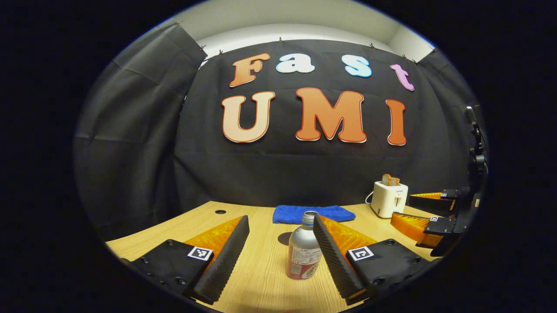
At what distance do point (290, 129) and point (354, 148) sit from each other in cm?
33.2

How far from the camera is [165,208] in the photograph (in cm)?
50.2

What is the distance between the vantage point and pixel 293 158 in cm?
63.7

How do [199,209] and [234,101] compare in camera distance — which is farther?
[234,101]

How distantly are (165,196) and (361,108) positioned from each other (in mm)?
1161

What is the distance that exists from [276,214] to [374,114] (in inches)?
29.07

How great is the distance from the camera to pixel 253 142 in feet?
2.166

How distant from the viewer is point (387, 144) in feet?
1.875

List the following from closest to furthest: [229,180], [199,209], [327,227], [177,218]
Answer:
[327,227]
[177,218]
[199,209]
[229,180]

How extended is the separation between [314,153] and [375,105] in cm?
48.1

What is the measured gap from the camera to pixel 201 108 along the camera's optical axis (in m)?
0.717

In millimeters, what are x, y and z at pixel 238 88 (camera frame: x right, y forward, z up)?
(-242, 720, 482)

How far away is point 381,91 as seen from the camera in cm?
57.0

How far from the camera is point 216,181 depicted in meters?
0.679

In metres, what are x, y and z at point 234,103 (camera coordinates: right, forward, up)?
(-0.249, 0.700, 0.351)

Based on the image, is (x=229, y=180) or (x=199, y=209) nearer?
(x=199, y=209)

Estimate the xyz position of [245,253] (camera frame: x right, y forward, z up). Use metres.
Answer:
(-0.087, 0.276, -0.281)

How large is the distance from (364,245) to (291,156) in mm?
575

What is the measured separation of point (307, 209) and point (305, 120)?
0.460 metres

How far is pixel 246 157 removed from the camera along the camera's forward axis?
662mm

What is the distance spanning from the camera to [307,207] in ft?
1.912

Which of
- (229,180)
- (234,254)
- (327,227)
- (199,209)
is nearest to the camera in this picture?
(234,254)

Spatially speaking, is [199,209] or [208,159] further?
[208,159]
